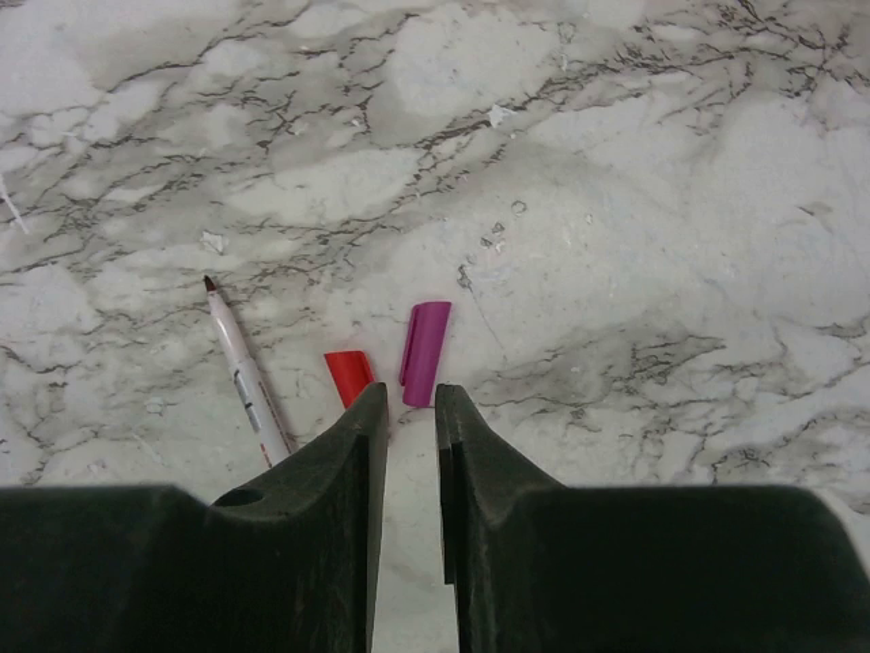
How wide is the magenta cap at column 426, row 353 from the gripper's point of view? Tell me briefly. Roughly 0.6 in.
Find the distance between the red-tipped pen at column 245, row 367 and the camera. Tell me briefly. The red-tipped pen at column 245, row 367 sits about 8.0 in away.
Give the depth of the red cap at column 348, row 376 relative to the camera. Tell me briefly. It's about 8.0 in away.
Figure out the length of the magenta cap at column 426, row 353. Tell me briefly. About 1.6 in.
